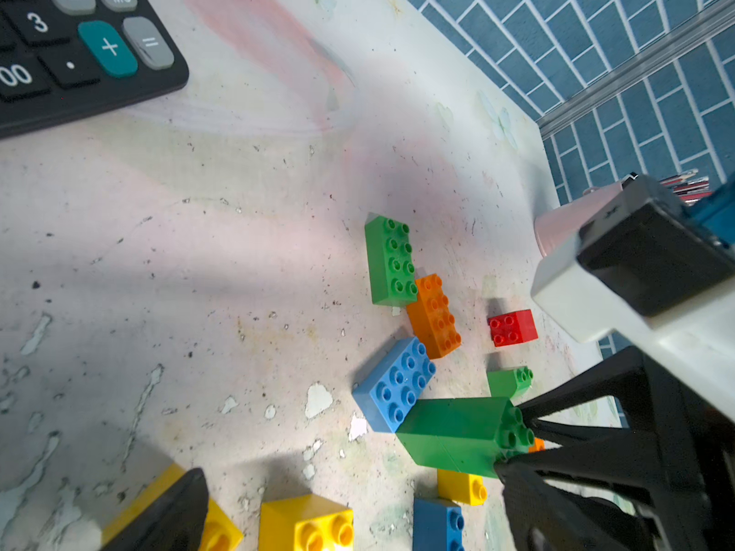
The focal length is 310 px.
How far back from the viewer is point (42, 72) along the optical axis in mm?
134

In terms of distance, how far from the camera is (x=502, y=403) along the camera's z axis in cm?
18.2

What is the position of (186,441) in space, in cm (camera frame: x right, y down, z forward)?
(-8.5, 7.3, 13.8)

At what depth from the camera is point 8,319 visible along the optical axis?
11.4 centimetres

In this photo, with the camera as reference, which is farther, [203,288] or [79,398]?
[203,288]

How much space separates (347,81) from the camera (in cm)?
29.9

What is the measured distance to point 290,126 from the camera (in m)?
0.237

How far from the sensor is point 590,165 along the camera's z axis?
69.0cm

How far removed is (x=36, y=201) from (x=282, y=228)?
0.376 feet

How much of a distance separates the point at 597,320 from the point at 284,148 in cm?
20.9

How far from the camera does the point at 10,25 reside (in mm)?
129

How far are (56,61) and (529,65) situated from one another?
0.697 m

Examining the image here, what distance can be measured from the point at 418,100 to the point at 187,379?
0.368 metres

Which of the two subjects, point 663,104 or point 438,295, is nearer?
point 438,295

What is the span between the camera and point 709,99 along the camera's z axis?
1.889ft

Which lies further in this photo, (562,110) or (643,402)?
(562,110)

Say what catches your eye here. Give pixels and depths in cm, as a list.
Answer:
- tall dark green lego brick (455, 434): 18.2 cm
- blue oblong brick (396, 384): 20.3 cm
- yellow brick (307, 522): 12.6 cm

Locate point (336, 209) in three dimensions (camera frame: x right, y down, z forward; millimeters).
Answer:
(-25, -47, 243)
